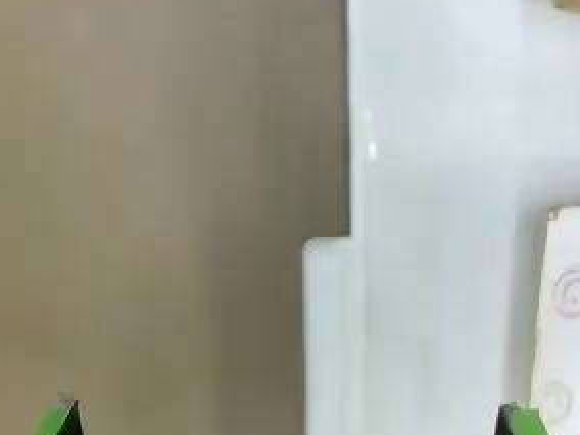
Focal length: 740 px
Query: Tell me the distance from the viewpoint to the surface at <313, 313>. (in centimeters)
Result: around 24.5 cm
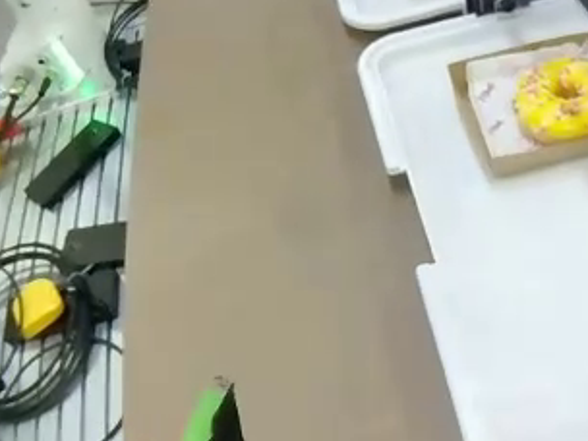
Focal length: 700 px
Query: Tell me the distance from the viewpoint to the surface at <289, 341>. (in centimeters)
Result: around 51.9 cm
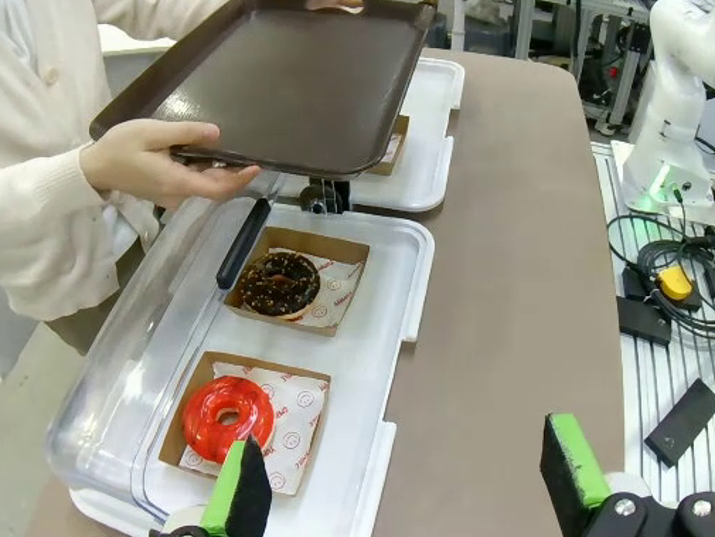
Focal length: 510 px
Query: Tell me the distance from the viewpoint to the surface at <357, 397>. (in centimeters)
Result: around 50.0 cm
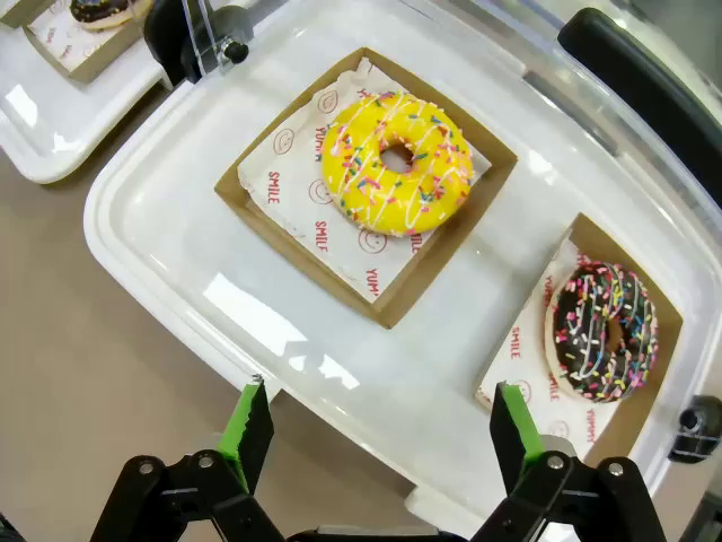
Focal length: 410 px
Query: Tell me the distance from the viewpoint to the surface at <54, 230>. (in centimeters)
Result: around 24.2 cm
